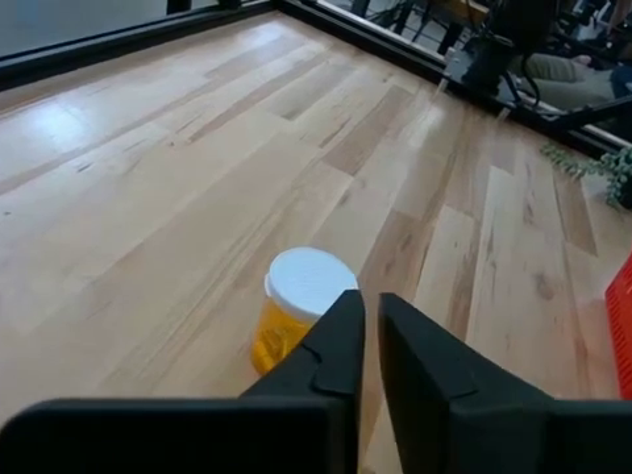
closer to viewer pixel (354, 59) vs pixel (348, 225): pixel (348, 225)
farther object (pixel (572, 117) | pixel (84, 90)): pixel (572, 117)
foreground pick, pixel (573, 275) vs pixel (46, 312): pixel (46, 312)
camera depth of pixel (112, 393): 8.1 inches
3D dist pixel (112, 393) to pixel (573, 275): 15.6 inches
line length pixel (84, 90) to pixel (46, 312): 9.6 inches
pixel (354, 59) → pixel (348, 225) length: 16.3 inches
